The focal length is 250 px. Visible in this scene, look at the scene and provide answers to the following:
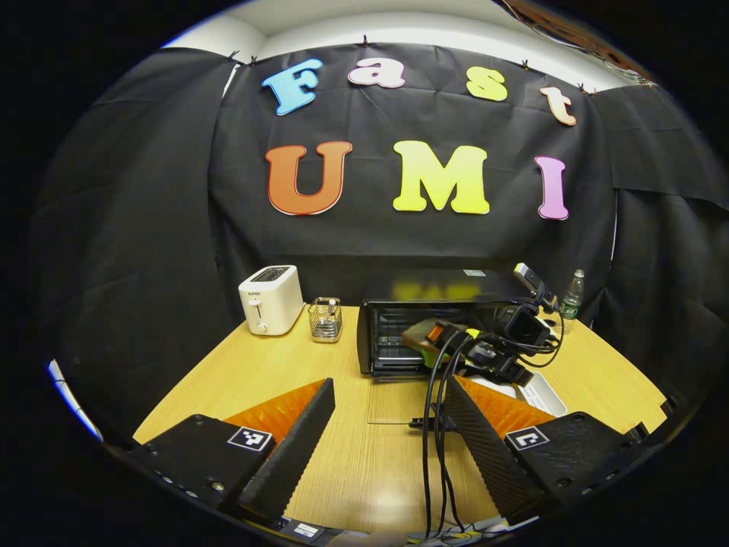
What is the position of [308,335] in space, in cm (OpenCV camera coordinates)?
(-15.7, 19.2, 63.9)

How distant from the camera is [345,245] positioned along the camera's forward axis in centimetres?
82.6

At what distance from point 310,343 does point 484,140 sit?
0.986m

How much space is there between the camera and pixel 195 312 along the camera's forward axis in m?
0.759

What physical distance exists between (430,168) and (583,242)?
0.770 meters

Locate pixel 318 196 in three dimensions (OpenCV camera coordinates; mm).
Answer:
(-165, -305, 801)

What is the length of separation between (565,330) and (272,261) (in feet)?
3.375

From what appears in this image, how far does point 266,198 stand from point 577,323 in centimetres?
122.1

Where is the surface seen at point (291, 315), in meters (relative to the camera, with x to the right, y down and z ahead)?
(-0.215, 0.138, 0.681)

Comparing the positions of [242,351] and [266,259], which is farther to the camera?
[266,259]

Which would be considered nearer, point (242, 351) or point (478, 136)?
point (242, 351)

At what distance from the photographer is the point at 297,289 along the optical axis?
0.758m

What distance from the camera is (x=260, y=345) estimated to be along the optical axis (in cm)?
58.1

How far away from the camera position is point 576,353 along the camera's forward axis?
0.432m

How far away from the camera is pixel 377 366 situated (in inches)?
18.38

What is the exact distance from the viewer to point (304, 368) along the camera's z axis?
503 mm

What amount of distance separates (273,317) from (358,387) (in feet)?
1.011

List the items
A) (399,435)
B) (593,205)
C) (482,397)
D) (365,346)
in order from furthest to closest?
(593,205) > (365,346) > (399,435) > (482,397)

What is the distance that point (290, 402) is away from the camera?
109 millimetres

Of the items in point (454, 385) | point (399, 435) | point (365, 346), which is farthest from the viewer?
point (365, 346)

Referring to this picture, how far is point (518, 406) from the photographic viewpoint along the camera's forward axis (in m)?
0.087

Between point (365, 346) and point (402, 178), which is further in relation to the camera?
point (402, 178)

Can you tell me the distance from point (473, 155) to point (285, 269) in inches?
31.68
